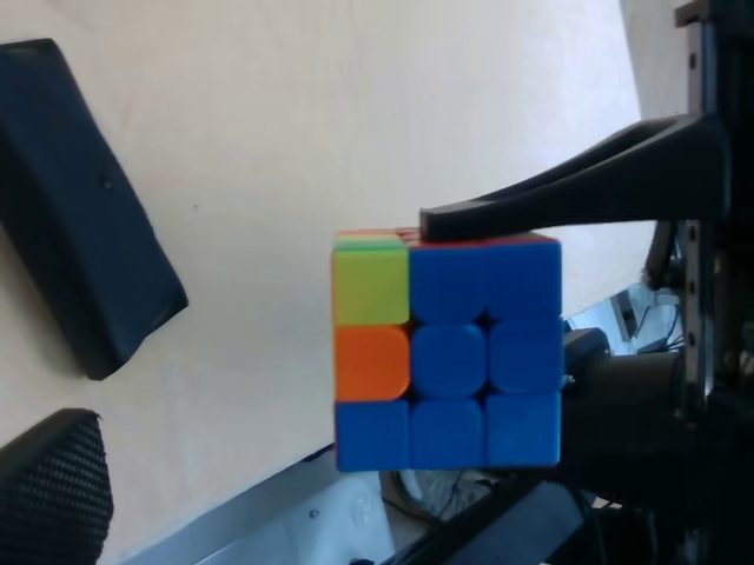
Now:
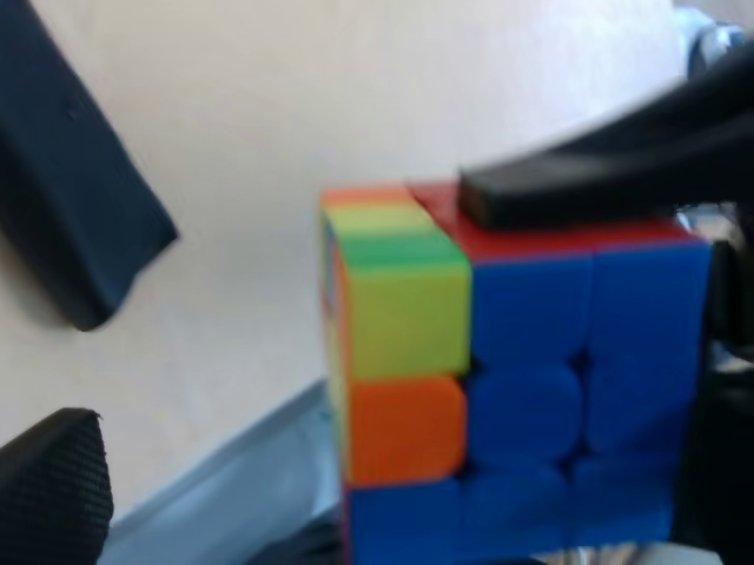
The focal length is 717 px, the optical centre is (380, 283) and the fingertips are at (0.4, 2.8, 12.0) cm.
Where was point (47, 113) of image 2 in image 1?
[87, 182]
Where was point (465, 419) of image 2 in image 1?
[409, 358]
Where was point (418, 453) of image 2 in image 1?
[378, 384]
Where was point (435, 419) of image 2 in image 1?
[391, 356]
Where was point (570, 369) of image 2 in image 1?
[477, 325]
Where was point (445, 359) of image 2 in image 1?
[394, 314]
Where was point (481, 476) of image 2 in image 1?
[423, 402]
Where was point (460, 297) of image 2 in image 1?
[401, 270]
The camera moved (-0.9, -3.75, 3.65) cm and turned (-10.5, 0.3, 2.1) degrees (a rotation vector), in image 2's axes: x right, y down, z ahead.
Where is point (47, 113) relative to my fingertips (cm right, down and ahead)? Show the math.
In image 1: (87, 182)
Lens distortion: small
Without the rotation = (87, 182) rotated by (10.5, -0.3, -2.1) degrees = (64, 54)
Parallax in y = 54 − 113 = -59 px
Pixels from centre = 54 − 283 = -229 px
Depth = (focal length × move down − pixels from centre × move ahead) / parallax = (717 × (-3.75) − (-229) × 3.65) / (-59) = (-2688.75 − (-835.85)) / (-59) = -1852.9 / (-59) = 31.4 cm
Right of the camera ≈ -14.4 cm
Down from the camera ≈ -7.4 cm
Offset = (right, down, depth) − fingertips = (-14.4, -7.4, 31.4) − (0.4, 2.8, 12.0) = (-14.8, -10.2, 19.4) cm
Between the fingers? no
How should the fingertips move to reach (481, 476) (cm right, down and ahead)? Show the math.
In image 1: (423, 402)
Lens distortion: small
Without the rotation = (423, 402) rotated by (10.5, -0.3, -2.1) degrees = (421, 268)
Parallax in y = 268 − 476 = -208 px
Pixels from centre = 268 − 283 = -15 px
Depth = (focal length × move down − pixels from centre × move ahead) / parallax = (717 × (-3.75) − (-15) × 3.65) / (-208) = (-2688.75 − (-54.75)) / (-208) = -2634 / (-208) = 12.7 cm
Right of the camera = (x − centre x) × depth / focal length = (481 − 380) × 12.7 / 717 = 1.8 cm
Down from the camera = (y − centre y) × depth / focal length = (476 − 283) × 12.7 / 717 = 3.4 cm
Offset = (right, down, depth) − fingertips = (1.8, 3.4, 12.7) − (0.4, 2.8, 12.0) = (1.4, 0.6, 0.7) cm
Between the fingers? yes
